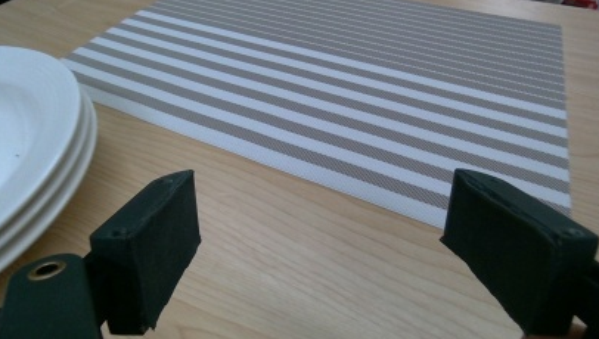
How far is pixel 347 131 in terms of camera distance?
248 mm

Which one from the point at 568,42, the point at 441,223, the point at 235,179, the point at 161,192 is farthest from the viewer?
the point at 568,42

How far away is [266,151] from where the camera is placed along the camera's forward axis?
23.7 cm

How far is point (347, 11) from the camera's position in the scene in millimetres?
373

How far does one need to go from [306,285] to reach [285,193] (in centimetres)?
6.2

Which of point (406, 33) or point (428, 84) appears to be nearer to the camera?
point (428, 84)

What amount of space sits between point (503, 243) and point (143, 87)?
29.8 centimetres

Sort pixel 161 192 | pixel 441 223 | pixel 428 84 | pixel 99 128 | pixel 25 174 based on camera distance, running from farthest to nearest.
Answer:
pixel 428 84 > pixel 99 128 > pixel 441 223 > pixel 25 174 > pixel 161 192

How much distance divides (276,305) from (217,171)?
102 millimetres

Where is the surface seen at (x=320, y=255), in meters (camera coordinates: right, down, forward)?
(0.012, 0.050, 0.187)

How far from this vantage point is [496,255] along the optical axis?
79mm

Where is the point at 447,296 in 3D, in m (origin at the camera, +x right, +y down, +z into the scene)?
(0.079, 0.068, 0.172)

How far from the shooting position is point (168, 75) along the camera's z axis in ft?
0.978

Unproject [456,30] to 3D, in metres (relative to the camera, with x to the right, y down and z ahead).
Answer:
(0.168, -0.150, 0.343)

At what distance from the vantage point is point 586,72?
292 mm

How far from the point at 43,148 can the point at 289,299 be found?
0.162 m

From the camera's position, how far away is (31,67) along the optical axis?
221 millimetres

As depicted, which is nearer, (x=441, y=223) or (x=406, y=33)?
(x=441, y=223)

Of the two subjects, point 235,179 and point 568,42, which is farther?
point 568,42

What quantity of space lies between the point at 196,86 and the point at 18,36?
0.241 m

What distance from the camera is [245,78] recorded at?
0.293m

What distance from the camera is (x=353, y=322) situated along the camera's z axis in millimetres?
165

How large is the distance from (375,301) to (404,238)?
4.3 cm
